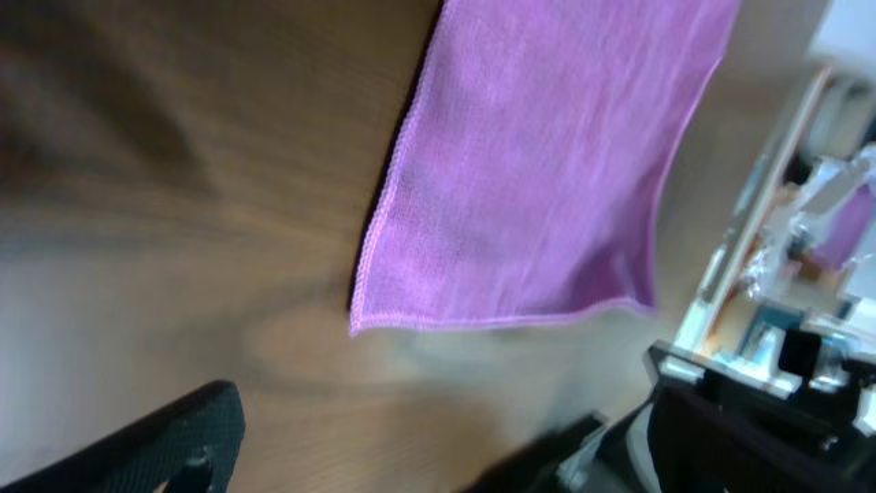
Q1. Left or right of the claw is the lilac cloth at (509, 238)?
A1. right

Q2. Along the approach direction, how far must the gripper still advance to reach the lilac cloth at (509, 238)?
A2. about 0.170 m

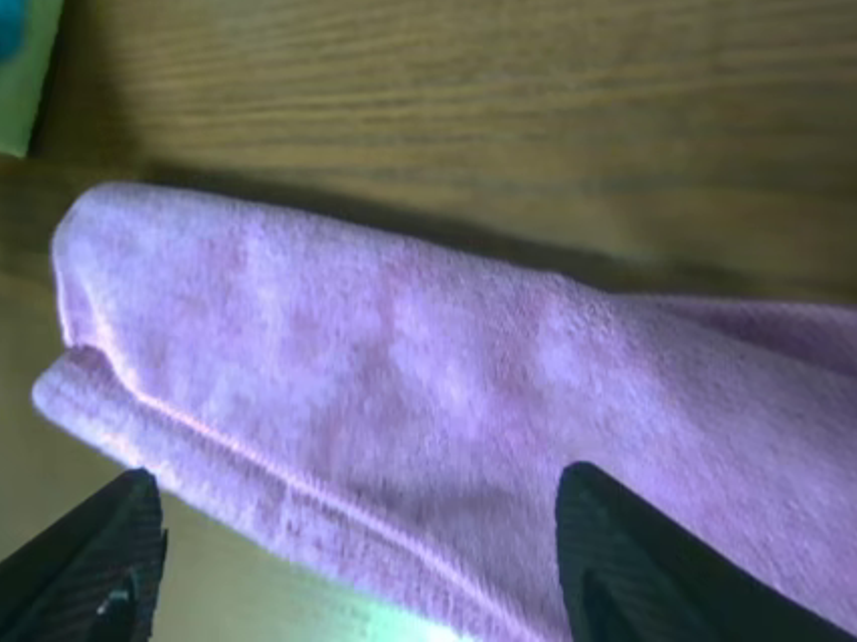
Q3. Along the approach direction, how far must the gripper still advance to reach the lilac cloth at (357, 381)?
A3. about 0.102 m

